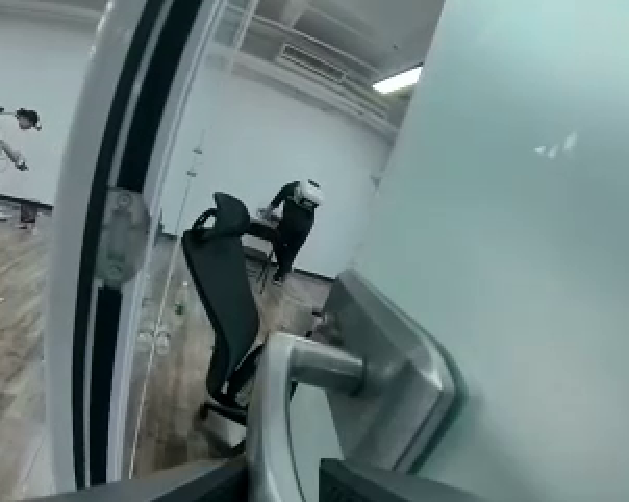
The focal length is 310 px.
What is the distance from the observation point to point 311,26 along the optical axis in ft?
11.163

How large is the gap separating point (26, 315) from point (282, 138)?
3448 mm

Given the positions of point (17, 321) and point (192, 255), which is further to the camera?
point (17, 321)

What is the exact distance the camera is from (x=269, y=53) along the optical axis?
3741mm

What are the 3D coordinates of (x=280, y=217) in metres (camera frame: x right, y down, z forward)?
(-0.375, -0.373, 3.468)

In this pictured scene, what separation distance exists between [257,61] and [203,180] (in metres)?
1.649

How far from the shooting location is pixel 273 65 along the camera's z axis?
3778 mm

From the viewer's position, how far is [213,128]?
3.722 m

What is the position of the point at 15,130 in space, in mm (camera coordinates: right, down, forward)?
(-3689, -1702, 2933)

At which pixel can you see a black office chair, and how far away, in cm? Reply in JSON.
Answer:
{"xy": [223, 300], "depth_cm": 97.5}

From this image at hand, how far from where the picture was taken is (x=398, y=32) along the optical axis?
3.135 meters

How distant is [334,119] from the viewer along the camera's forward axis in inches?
167.48

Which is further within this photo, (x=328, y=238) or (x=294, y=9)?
(x=328, y=238)

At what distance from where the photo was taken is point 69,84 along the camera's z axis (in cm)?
313.7

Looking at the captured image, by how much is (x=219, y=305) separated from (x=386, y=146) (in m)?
4.235

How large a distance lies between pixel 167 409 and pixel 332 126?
4.012 metres

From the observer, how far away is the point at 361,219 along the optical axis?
459.6 cm

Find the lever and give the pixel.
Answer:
[282,465]

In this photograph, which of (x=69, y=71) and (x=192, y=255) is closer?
(x=192, y=255)
